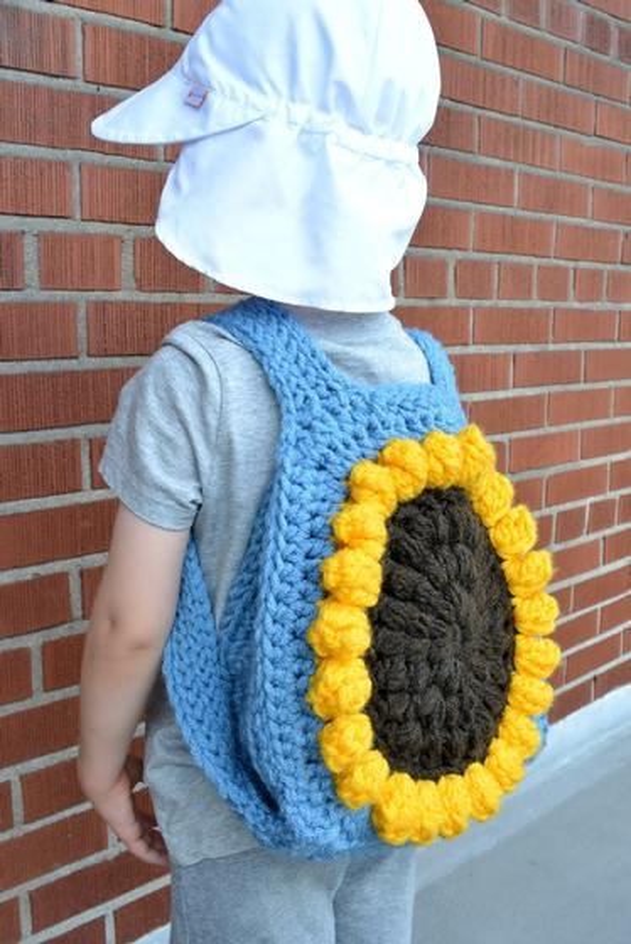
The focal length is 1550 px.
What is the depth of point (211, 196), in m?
1.01
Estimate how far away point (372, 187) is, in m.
1.05
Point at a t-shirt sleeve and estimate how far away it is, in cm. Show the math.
Pixel: (164, 434)
Endpoints: (149, 521), (183, 326)
Span in pixels = √((183 - 149)² + (521 - 326)²) = 198 px
Real span ≈ 13.0 cm
Depth = focal length × real span / span in pixels = 1550 × 13.0 / 198 = 101.8 cm
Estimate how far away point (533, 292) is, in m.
1.94
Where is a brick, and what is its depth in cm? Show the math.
Pixel: (88, 889)
Endpoints: (32, 911), (161, 868)
Span in pixels = √((161 - 32)² + (911 - 868)²) = 136 px
Real span ≈ 12.8 cm
Depth = focal length × real span / span in pixels = 1550 × 12.8 / 136 = 145.9 cm
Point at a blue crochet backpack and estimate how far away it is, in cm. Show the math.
Pixel: (365, 616)
Endpoints: (365, 848), (410, 332)
Span in pixels = √((410 - 365)² + (848 - 332)²) = 518 px
Real span ≈ 35.1 cm
Depth = focal length × real span / span in pixels = 1550 × 35.1 / 518 = 105.0 cm
